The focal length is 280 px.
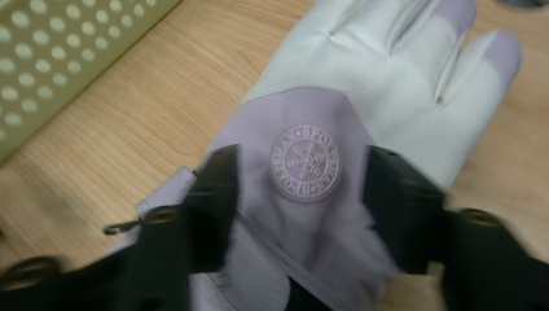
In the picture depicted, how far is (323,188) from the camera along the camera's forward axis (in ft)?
0.349

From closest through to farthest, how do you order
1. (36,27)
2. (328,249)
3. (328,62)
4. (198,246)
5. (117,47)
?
1. (198,246)
2. (328,249)
3. (328,62)
4. (36,27)
5. (117,47)

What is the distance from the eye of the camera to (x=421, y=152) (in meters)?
0.112

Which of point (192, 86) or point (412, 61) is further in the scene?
point (192, 86)

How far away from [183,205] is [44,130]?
0.239 m

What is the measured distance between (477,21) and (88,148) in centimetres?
31.9

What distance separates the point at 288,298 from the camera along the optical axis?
0.310ft

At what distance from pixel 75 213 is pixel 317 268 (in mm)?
184

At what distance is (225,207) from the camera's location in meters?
0.074

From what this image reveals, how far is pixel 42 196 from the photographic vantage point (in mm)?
208

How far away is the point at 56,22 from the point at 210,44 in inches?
4.42

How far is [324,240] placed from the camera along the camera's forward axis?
0.347 feet

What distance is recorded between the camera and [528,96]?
7.21 inches

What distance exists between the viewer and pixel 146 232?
0.200 feet

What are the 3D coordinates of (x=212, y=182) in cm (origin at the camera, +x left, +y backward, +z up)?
(1.6, -7.5, -0.7)

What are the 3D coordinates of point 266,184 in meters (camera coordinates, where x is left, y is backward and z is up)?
(0.003, -0.110, -0.011)

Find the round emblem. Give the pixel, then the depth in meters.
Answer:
[304, 161], 0.107 meters

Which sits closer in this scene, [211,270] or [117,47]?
[211,270]
